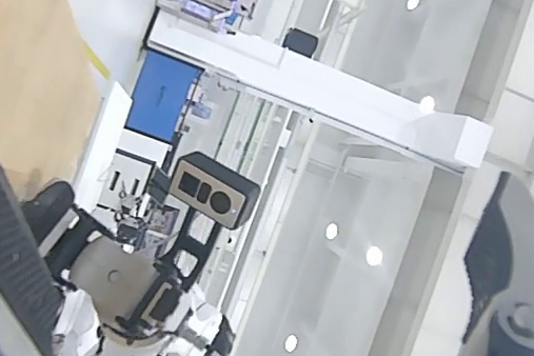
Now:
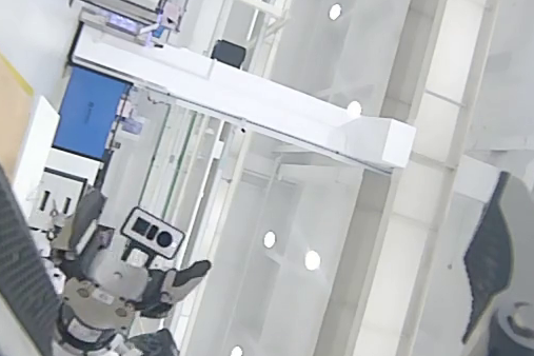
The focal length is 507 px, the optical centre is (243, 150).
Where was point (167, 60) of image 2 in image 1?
[239, 47]
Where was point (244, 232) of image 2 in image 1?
[306, 222]
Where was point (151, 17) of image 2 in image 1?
[225, 4]
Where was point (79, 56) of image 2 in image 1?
[154, 40]
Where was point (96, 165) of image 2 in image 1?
[165, 148]
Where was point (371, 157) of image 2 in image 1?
[442, 155]
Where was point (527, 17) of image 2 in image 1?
out of view
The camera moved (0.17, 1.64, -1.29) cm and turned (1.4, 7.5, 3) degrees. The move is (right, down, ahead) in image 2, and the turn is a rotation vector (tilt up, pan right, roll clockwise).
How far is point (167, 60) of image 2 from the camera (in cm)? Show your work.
In image 1: (239, 47)
Lens distortion: small
With the camera's turn undone = (239, 47) rotated by (-1.4, -7.5, -3) degrees = (167, 61)
Disparity in y = 61 - 60 = 1 px, too small to triangulate
Depth ≈ 598.7 cm
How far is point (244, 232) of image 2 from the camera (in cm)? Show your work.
In image 1: (306, 222)
Lens distortion: small
With the camera's turn undone = (306, 222) rotated by (-1.4, -7.5, -3) degrees = (243, 232)
Disparity in x = 243 - 244 = -1 px, too small to triangulate
Depth ≈ 732.3 cm
